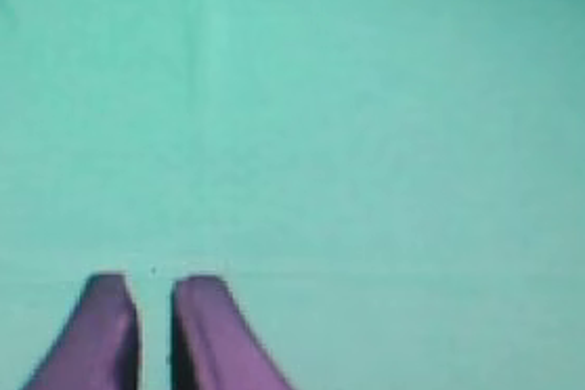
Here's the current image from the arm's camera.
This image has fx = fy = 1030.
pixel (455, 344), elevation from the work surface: 0 mm
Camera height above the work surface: 263 mm
